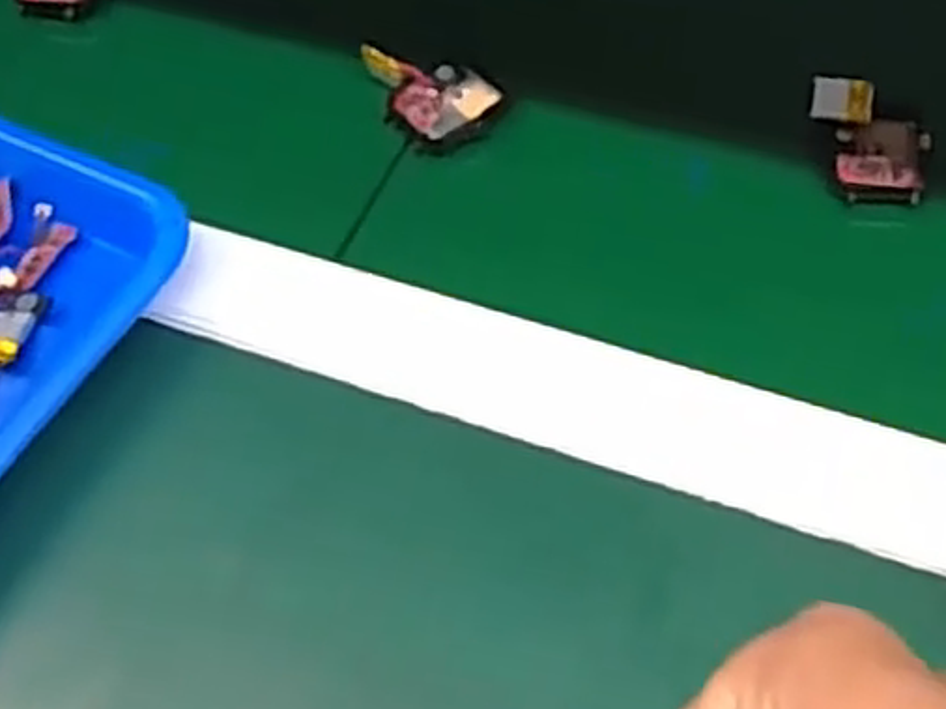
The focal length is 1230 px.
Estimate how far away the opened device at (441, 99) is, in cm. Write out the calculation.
Edge pixels: (362, 63), (505, 97)
Physical span: about 5.8 cm
Apparent span = sqrt((505 - 362)^2 + (97 - 63)^2) = 147 px
Distance = focal length * physical span / apparent span = 1230 * 5.8 / 147 = 48.5 cm
